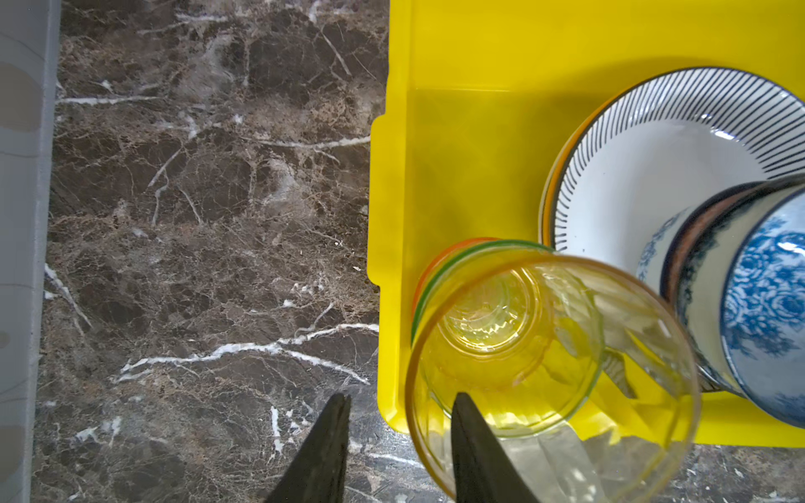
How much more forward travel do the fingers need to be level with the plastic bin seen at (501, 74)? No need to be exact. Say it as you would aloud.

Twenty centimetres.

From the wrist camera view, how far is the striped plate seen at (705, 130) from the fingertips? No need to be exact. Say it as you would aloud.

Twenty-nine centimetres.

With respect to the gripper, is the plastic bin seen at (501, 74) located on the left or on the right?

Right.

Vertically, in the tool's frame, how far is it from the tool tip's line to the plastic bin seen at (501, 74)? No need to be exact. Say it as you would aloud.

Up: ten centimetres.

